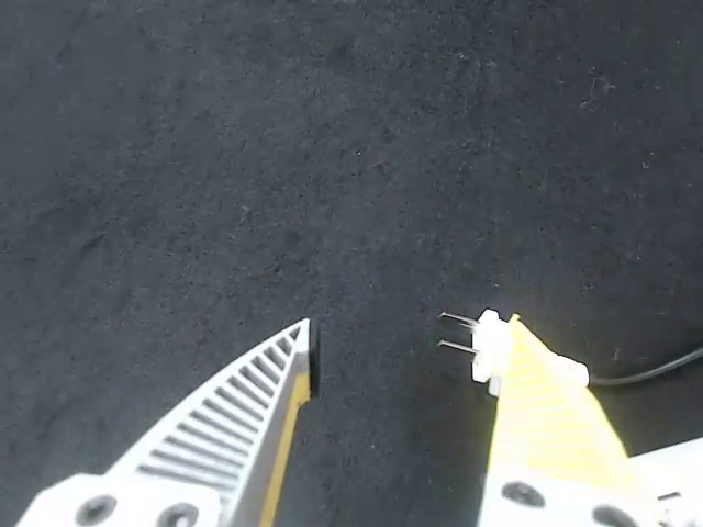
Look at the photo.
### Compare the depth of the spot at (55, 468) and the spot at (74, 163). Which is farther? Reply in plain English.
The spot at (74, 163) is deeper.

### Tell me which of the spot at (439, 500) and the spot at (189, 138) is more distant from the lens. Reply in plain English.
Farther: the spot at (189, 138)

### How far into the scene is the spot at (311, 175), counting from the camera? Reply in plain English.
Approximately 20.4 centimeters.

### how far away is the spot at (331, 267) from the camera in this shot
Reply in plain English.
Roughly 19.3 centimeters.

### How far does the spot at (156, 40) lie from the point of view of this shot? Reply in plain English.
It's about 22.8 centimeters away.

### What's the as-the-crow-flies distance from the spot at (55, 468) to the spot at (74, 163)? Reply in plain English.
Looks like 12.1 centimeters.

